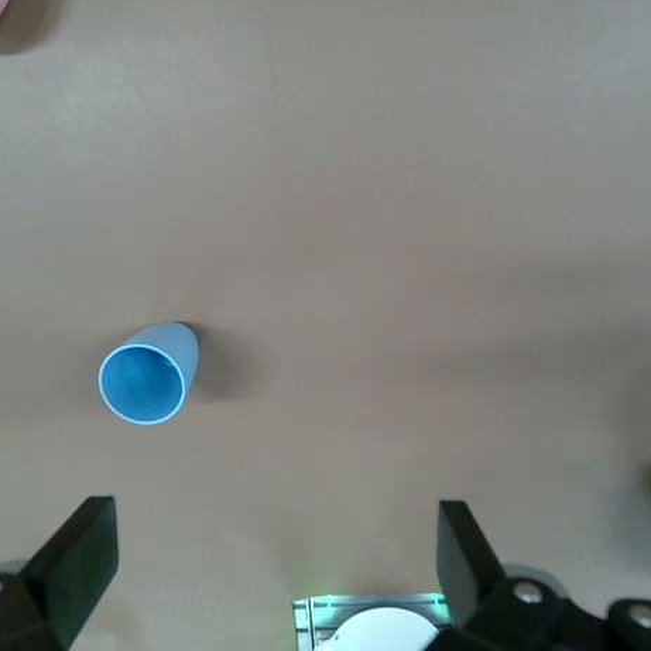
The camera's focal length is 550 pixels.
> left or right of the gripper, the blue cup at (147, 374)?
left
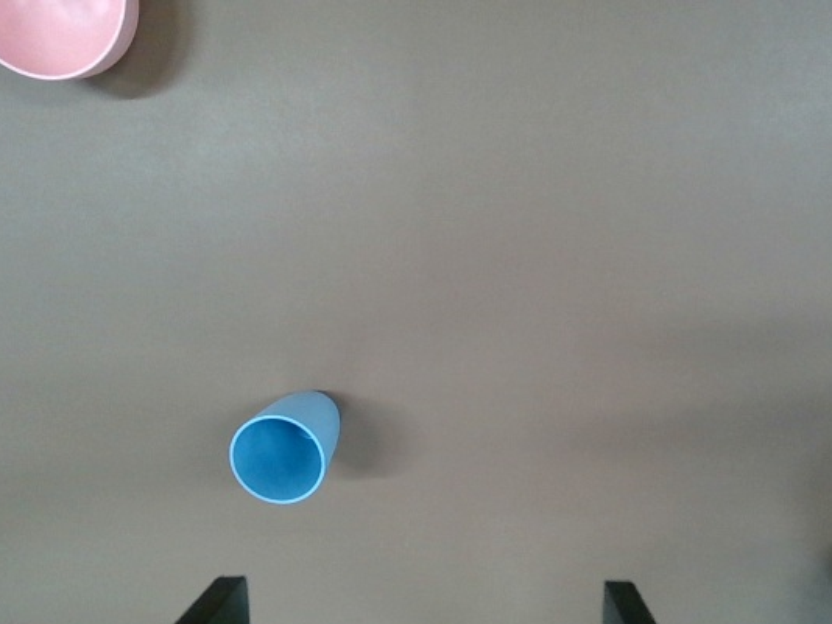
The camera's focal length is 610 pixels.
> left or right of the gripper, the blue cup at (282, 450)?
left
